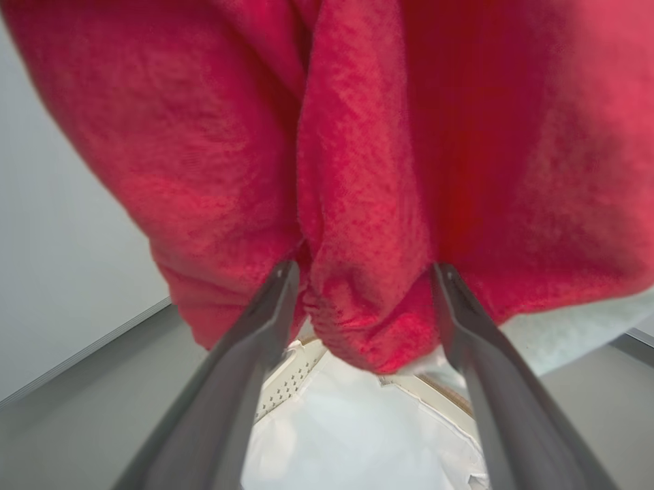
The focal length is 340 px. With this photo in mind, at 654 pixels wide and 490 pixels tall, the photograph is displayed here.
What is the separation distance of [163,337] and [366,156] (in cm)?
66.2

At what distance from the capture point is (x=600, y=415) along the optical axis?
0.477 m

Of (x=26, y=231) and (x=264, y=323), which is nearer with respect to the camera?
(x=264, y=323)

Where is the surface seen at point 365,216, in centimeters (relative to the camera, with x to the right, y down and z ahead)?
(1.0, -0.7, 8.4)

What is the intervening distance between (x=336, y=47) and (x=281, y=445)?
0.462m

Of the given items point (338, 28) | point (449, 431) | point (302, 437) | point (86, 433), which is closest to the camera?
point (338, 28)

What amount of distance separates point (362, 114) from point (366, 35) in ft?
0.051

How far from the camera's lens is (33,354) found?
475mm

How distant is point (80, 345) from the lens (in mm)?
518

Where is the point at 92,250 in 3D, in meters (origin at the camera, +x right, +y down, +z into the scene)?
(-0.319, 0.007, 0.471)

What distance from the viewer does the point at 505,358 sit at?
0.070 meters

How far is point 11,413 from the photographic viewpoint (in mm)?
530

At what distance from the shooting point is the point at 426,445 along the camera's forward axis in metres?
0.401

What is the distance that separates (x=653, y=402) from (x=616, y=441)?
0.112 m

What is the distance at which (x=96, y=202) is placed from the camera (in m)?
0.448

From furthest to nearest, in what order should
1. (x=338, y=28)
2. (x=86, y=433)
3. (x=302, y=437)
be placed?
(x=86, y=433)
(x=302, y=437)
(x=338, y=28)

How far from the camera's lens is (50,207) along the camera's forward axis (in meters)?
0.414

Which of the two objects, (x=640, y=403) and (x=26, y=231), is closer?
(x=26, y=231)

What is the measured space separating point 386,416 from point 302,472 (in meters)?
0.123

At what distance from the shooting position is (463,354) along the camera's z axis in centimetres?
7.9

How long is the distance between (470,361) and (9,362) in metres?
0.609

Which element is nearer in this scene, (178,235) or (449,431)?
(178,235)

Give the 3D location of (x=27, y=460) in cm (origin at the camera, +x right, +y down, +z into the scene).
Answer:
(-42.6, 30.7, 47.7)
